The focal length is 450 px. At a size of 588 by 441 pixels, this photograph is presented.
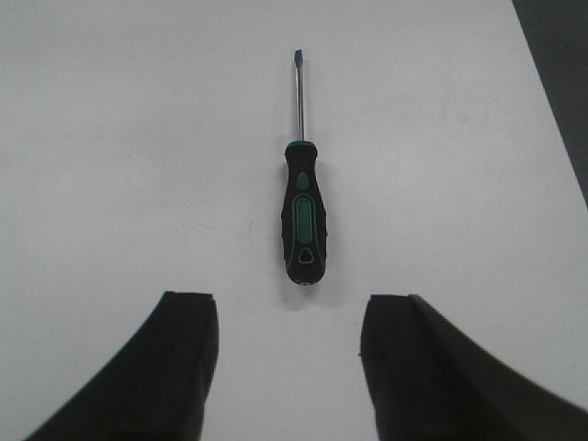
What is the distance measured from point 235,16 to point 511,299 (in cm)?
33.2

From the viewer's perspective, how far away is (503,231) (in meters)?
0.328

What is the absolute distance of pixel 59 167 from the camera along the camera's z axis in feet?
1.202

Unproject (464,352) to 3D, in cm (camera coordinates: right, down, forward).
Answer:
(3.1, 2.7, 8.3)

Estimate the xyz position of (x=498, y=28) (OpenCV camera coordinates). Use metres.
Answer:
(0.179, -0.155, 0.405)

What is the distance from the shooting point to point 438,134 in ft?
1.194

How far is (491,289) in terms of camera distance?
12.28 inches

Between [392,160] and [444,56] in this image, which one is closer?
[392,160]

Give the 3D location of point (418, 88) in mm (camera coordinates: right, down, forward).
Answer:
(103, -97, 383)

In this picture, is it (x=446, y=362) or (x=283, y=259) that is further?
(x=283, y=259)

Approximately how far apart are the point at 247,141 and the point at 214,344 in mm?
275

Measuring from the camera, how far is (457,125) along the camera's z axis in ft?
1.203

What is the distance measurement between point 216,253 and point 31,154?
7.03 inches

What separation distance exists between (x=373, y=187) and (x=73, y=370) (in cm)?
24.5

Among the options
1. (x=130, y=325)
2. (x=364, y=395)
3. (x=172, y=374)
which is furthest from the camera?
(x=130, y=325)

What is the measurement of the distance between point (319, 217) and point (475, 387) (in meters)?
0.242

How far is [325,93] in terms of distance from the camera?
0.386 meters

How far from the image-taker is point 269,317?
0.311 meters

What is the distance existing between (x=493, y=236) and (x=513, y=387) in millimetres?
275

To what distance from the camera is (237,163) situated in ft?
1.186

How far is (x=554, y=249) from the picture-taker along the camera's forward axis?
0.321 metres

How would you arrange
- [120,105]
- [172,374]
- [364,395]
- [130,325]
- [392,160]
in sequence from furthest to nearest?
[120,105], [392,160], [130,325], [364,395], [172,374]

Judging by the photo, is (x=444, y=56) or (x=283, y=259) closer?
(x=283, y=259)
